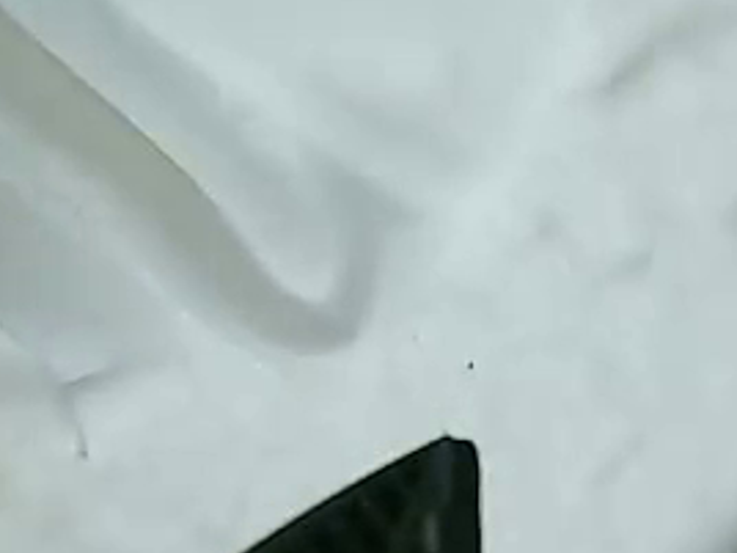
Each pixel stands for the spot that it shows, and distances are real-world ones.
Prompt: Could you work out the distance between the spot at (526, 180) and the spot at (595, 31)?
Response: The straight-line distance between the spot at (526, 180) and the spot at (595, 31) is 24 mm.

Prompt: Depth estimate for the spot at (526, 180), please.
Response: Looking through the camera, the spot at (526, 180) is about 184 mm away.

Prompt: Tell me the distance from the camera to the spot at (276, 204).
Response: The spot at (276, 204) sits 190 mm from the camera.

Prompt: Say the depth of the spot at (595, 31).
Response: The camera sees the spot at (595, 31) at a depth of 174 mm.

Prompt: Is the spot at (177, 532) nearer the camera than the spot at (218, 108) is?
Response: no

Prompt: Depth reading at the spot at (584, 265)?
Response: From the lens, the spot at (584, 265) is about 187 mm away.

